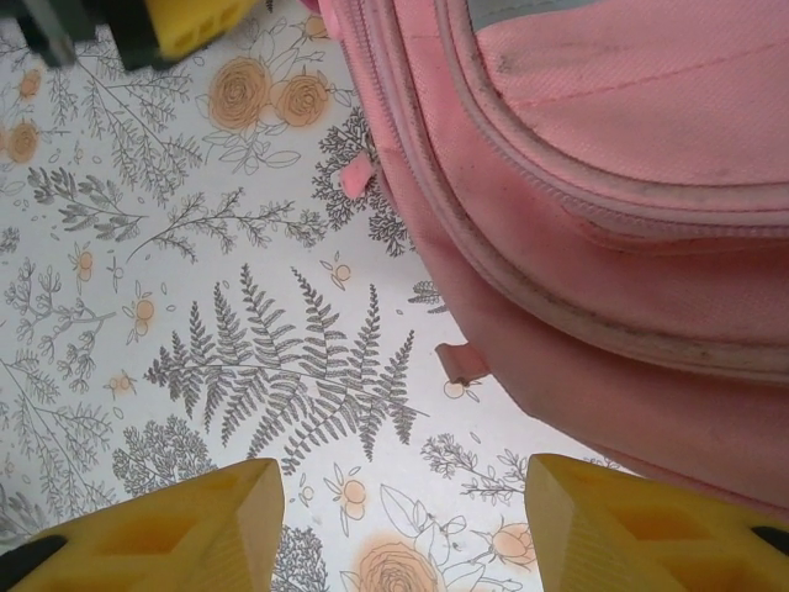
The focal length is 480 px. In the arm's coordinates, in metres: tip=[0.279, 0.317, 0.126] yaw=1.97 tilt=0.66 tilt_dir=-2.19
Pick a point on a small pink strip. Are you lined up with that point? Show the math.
Small pink strip: pixel (358, 173)
Where the gripper would land if it went straight down: (503, 409)
Error right in the image ~ -0.057 m
Error up in the image ~ 0.102 m
Image right, in the arm's axes = (cos(yaw), sin(yaw)) = (cos(1.97), sin(1.97)) = (-0.389, 0.921)
Image up, in the arm's axes = (-sin(yaw), cos(yaw)) = (-0.921, -0.389)
Move = error right * image right + error up * image up = -0.057 * (-0.389, 0.921) + 0.102 * (-0.921, -0.389) = (-0.072, -0.092) m
Goal = tip + move = (0.279, 0.317) + (-0.072, -0.092) = (0.207, 0.225) m
Length of the move = sqrt((-0.072)**2 + (-0.092)**2) = 0.117 m
Lined up (within 0.02 m)? 0.117 >= 0.02, so no
